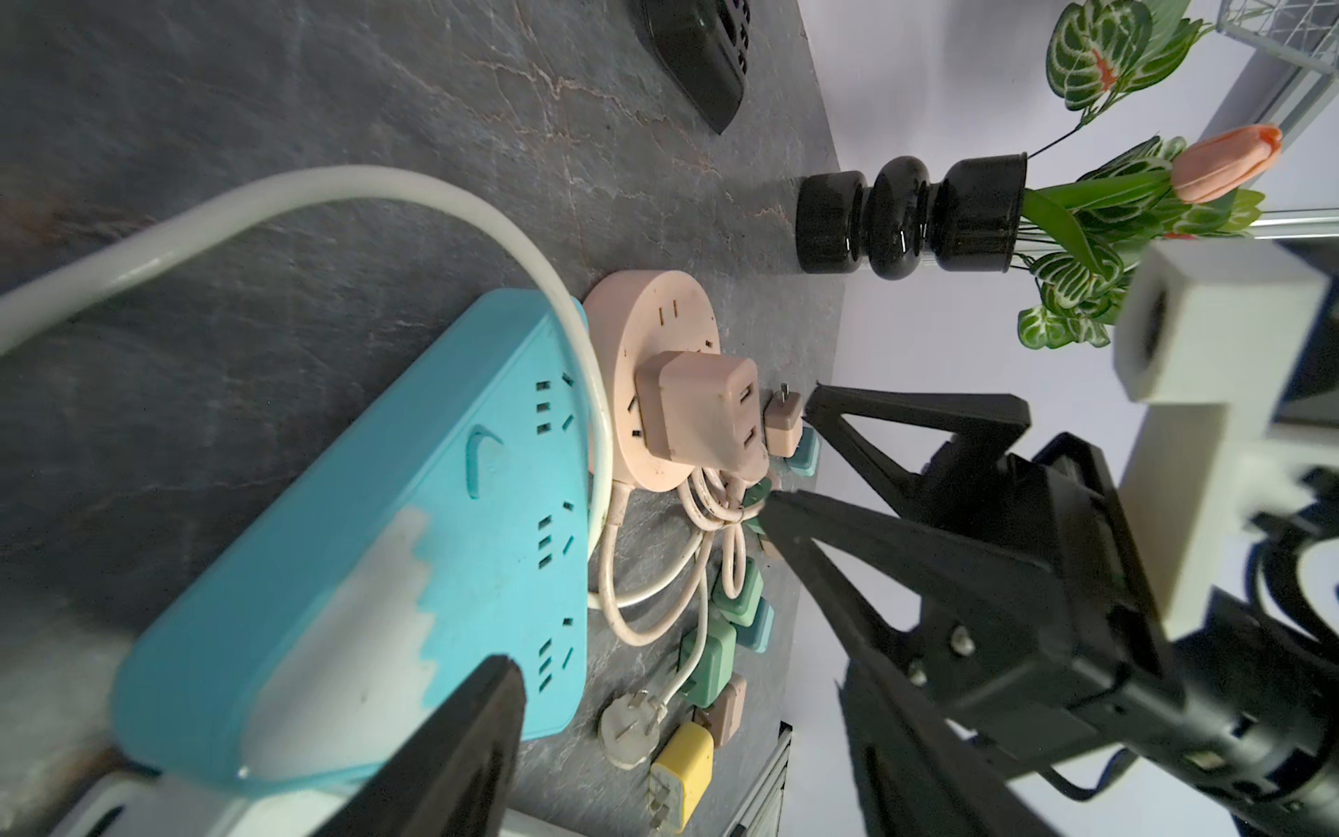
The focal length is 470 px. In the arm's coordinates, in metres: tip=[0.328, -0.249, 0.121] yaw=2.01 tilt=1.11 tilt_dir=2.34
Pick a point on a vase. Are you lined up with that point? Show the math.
Vase: pixel (858, 222)
Where the gripper would land if lowered straight down: (473, 599)
Offset right in the image ≈ 0.411 m
Offset up in the image ≈ 0.154 m
Image right, in the arm's axes = (cos(yaw), sin(yaw)) = (cos(2.01), sin(2.01)) = (-0.425, 0.905)
Image up, in the arm's axes = (-sin(yaw), cos(yaw)) = (-0.905, -0.425)
Move = offset right · image right + offset up · image up = 0.411 · (-0.425, 0.905) + 0.154 · (-0.905, -0.425) = (-0.314, 0.307) m
New position = tip + move = (0.328, -0.249) + (-0.314, 0.307) = (0.014, 0.058) m
Length of the move = √((-0.314)² + 0.307²) = 0.439 m
Lined up (within 0.02 m)? 0.439 ≥ 0.02, so no
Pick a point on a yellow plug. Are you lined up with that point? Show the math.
Yellow plug: pixel (681, 771)
Where the gripper would land if lowered straight down: (473, 599)
Offset right in the image ≈ 0.158 m
Offset up in the image ≈ -0.201 m
Image right, in the arm's axes = (cos(yaw), sin(yaw)) = (cos(2.01), sin(2.01)) = (-0.425, 0.905)
Image up, in the arm's axes = (-sin(yaw), cos(yaw)) = (-0.905, -0.425)
Move = offset right · image right + offset up · image up = 0.158 · (-0.425, 0.905) + (-0.201) · (-0.905, -0.425) = (0.115, 0.228) m
New position = tip + move = (0.328, -0.249) + (0.115, 0.228) = (0.443, -0.021) m
Length of the move = √(0.115² + 0.228²) = 0.255 m
Lined up (within 0.02 m)? 0.255 ≥ 0.02, so no
